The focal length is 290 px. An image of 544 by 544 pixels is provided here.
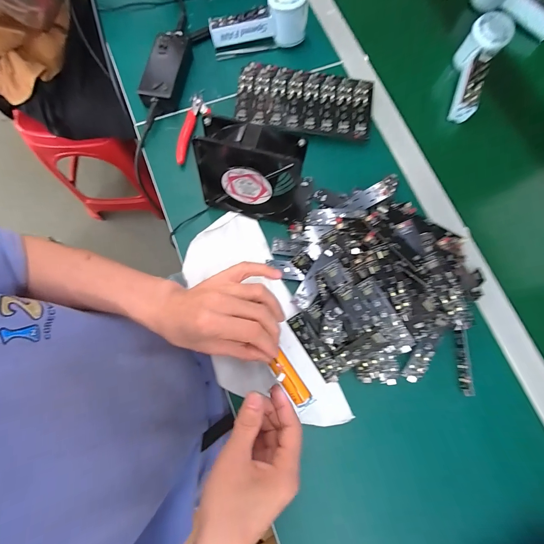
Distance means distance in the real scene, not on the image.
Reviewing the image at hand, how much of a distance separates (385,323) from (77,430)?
31.9 cm

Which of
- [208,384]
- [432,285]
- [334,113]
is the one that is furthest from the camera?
[208,384]

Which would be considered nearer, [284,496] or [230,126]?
[284,496]

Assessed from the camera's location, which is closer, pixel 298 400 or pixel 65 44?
pixel 298 400

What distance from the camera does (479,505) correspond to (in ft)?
1.10

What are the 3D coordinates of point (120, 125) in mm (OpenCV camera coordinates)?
(-379, -368, 720)

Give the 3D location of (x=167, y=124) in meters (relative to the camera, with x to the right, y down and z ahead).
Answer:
(-0.161, -0.227, 0.441)

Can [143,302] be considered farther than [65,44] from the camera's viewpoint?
No

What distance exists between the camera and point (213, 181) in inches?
14.77

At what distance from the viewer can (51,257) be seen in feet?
1.04

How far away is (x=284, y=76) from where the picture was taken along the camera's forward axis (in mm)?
440

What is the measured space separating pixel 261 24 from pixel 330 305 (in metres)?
0.44

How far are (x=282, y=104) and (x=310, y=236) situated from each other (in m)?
0.21

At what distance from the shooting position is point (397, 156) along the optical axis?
0.43m

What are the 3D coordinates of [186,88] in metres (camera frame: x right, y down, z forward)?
(-0.133, -0.286, 0.448)

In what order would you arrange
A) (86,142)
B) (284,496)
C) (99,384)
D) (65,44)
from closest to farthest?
(284,496)
(99,384)
(65,44)
(86,142)

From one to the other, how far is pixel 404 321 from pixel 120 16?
0.65m

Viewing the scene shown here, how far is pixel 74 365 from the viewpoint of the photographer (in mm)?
280

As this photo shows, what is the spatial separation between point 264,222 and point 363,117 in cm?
21.8

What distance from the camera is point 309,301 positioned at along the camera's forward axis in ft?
1.20

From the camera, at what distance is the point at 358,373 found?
35.3cm

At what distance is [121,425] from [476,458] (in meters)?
0.42

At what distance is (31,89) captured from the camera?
624 mm
